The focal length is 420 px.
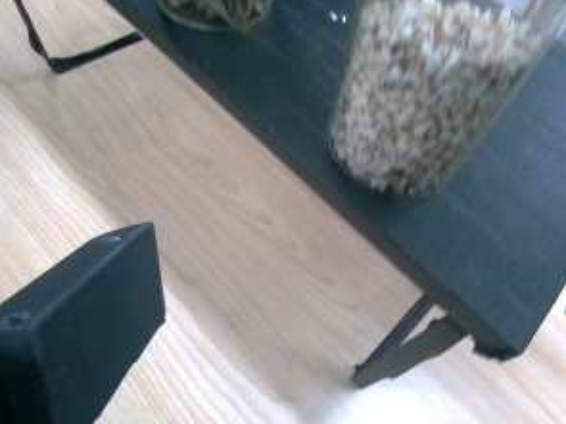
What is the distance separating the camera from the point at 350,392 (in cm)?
34.4

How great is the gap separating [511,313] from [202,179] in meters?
0.336

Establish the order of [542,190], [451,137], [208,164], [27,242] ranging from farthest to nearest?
[208,164], [27,242], [542,190], [451,137]

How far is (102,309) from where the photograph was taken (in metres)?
0.073

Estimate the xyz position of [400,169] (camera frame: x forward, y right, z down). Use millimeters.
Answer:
(169, 49, -18)

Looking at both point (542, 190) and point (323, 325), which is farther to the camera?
point (323, 325)

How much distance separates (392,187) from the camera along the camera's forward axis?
0.590 ft

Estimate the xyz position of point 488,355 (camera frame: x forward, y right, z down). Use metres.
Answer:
(0.164, 0.085, 0.060)

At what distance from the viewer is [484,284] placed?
0.165m

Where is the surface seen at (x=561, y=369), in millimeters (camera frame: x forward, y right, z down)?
(360, 258, 147)

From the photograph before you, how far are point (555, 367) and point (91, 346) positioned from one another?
0.423 metres

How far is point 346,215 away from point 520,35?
3.91 inches

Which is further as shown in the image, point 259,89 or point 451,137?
point 259,89

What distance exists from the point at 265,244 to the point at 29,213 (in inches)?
8.48

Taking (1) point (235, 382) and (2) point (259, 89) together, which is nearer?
(2) point (259, 89)

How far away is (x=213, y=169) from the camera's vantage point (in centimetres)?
44.4

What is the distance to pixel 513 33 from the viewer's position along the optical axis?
0.396 feet

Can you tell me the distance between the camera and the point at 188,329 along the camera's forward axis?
0.363m

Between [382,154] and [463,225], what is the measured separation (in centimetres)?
5.1

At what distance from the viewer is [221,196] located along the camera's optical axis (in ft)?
1.407

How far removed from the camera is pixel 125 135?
457 mm

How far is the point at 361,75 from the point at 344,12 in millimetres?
117

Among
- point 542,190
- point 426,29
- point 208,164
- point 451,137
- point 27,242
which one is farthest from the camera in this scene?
point 208,164
